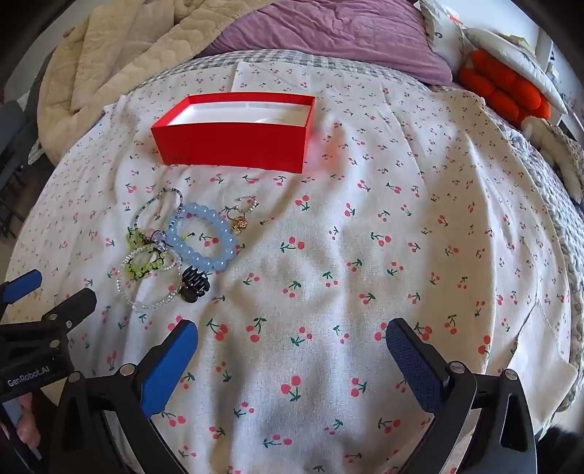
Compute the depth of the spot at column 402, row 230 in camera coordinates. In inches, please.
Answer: About 7.5 in
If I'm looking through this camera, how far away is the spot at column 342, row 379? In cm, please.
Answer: About 12.7 cm
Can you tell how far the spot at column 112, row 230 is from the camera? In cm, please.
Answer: About 18.2 cm
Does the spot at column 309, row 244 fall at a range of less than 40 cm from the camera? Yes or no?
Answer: Yes
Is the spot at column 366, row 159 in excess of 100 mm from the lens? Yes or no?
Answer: Yes
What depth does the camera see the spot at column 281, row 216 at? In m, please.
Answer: About 0.190 m
